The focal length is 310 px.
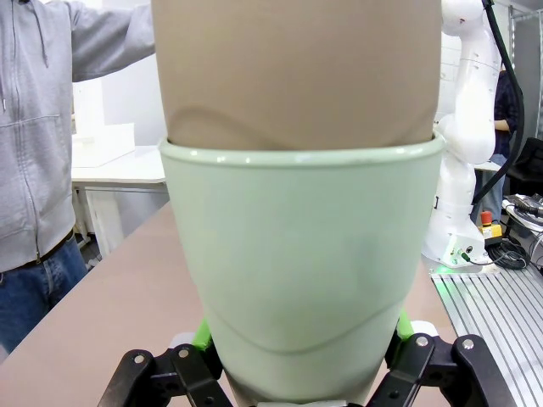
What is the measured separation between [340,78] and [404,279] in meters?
0.055

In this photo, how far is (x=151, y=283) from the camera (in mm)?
470

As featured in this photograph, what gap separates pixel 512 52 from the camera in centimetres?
289.5

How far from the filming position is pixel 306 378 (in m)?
0.083

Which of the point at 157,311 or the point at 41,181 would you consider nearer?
the point at 157,311

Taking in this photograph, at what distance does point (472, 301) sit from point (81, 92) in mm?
2297

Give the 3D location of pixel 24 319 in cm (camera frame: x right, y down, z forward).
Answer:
(-57.0, 25.3, 50.7)

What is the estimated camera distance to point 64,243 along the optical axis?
590 millimetres

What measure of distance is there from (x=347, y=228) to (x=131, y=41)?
61.7 centimetres

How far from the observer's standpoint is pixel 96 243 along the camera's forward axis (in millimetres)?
2401

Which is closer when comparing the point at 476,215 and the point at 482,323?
the point at 482,323

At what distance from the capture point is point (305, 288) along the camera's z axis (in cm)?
6.7

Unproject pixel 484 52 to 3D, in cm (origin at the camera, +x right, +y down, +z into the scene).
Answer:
(49.2, -36.2, 52.6)

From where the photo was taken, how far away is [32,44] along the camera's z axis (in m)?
0.350

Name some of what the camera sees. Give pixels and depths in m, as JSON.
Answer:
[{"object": "mint cup", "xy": [301, 272], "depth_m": 0.065}]

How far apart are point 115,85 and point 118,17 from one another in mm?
1610

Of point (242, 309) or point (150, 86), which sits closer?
point (242, 309)

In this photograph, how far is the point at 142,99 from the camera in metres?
2.153
